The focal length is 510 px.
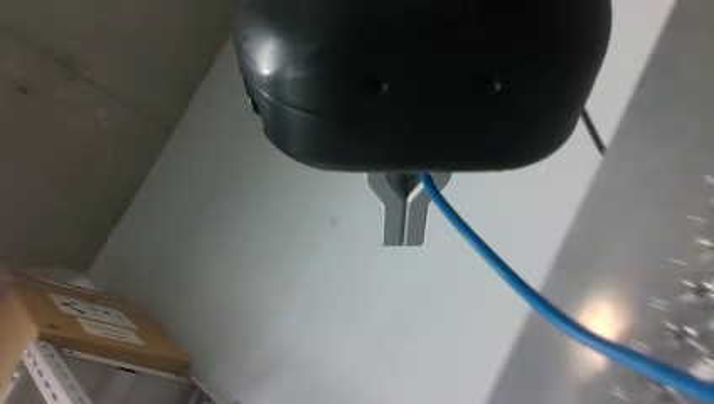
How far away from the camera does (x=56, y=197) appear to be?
6.347 ft

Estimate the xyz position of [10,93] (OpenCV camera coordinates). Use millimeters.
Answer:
(-1208, -428, 1755)

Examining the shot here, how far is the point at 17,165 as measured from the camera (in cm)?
182.0

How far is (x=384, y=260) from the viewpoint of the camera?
1202mm

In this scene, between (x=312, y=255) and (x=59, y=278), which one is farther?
(x=59, y=278)

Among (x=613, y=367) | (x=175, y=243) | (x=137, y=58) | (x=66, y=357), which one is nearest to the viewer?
(x=613, y=367)

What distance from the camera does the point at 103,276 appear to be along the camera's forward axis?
6.473ft

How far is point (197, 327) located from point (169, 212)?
584mm

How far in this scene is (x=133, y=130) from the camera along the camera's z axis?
2085 mm

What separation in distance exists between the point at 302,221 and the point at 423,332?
1.755ft

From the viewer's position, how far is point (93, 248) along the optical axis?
207.4 cm

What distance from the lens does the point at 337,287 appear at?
4.112 ft

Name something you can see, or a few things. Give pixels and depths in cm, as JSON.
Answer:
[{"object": "cardboard box", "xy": [101, 332], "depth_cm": 126.2}]

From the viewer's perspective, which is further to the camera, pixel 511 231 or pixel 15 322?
pixel 15 322

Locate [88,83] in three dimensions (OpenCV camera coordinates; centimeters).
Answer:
(-102.8, -50.5, 192.5)

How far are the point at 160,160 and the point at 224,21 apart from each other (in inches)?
26.52

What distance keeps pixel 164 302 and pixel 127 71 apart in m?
0.96

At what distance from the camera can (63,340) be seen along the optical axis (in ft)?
3.68
